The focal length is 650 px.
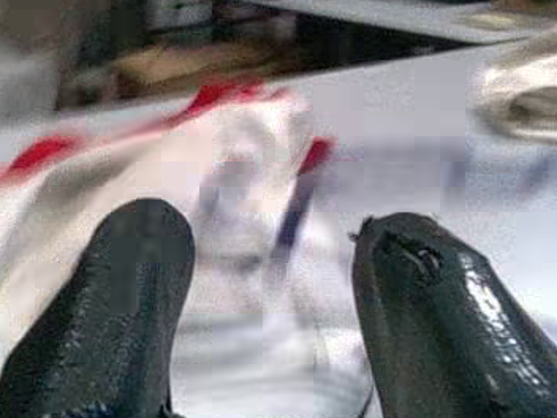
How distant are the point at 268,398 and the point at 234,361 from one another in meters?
0.023

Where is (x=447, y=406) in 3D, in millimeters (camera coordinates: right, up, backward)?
(17, -20, -69)

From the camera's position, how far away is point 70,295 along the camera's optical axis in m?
0.071

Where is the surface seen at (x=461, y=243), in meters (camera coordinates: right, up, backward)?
(0.023, -0.004, -0.085)

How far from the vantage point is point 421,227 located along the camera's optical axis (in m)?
0.090

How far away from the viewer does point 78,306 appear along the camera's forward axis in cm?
6.9

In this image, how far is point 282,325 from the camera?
314mm

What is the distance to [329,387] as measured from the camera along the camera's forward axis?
0.298m

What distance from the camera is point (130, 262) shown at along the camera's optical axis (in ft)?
0.251

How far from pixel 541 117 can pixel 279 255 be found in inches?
20.71

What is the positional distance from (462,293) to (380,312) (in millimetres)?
20

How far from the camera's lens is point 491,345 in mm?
68

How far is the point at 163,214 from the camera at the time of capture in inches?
3.67

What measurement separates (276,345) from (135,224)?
22.6 cm

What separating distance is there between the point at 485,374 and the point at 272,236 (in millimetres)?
309

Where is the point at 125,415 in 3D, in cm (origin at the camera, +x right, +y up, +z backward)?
(-1.5, -2.0, -6.2)

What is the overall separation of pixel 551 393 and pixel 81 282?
0.162ft

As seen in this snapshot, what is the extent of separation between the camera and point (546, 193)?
61.2cm
